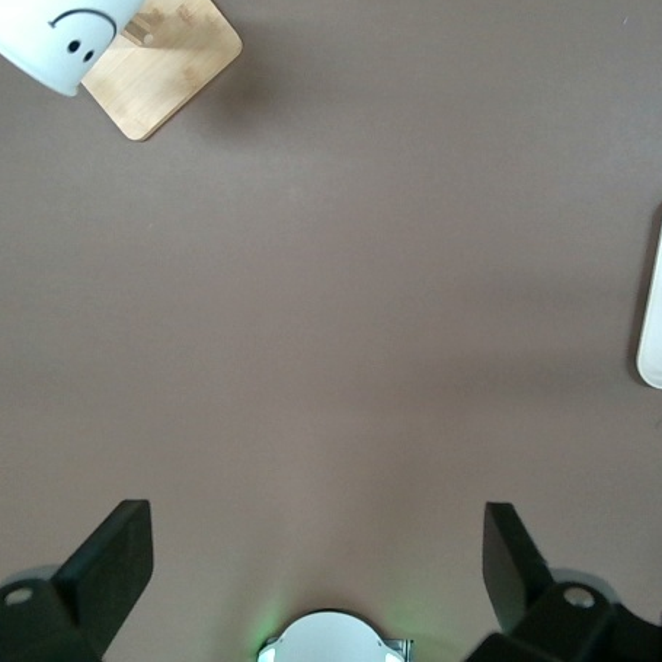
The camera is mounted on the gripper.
Operator: to point at the white cup seen at (53, 18) how must the gripper move in left right and up down
Answer in millimetres.
Robot: left: 166 millimetres; up: 224 millimetres
Operator: how much further forward from the jaw tips to the white cup seen at (53, 18)
Answer in millimetres.
Robot: 183 millimetres
